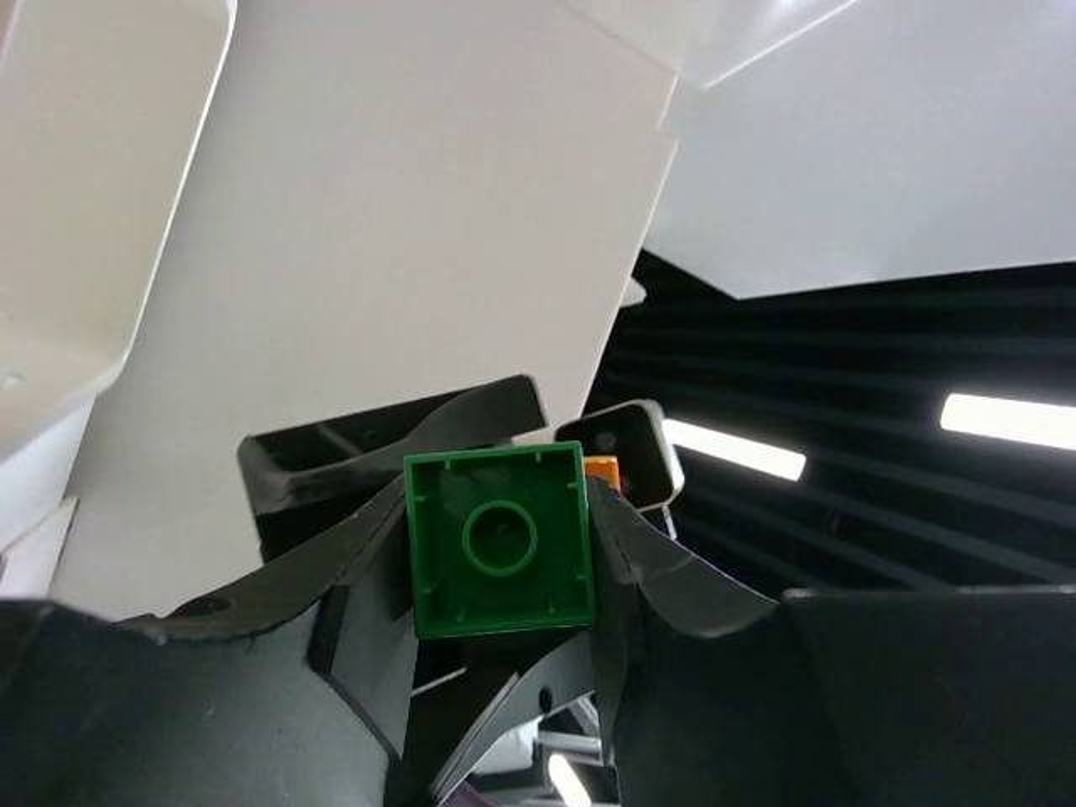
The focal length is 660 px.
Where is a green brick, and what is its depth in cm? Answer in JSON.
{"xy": [495, 513], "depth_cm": 12.4}
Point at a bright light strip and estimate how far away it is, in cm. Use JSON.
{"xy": [775, 461], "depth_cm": 280.9}
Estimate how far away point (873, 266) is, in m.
1.351
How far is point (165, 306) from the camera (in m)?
0.692
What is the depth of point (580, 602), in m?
0.123
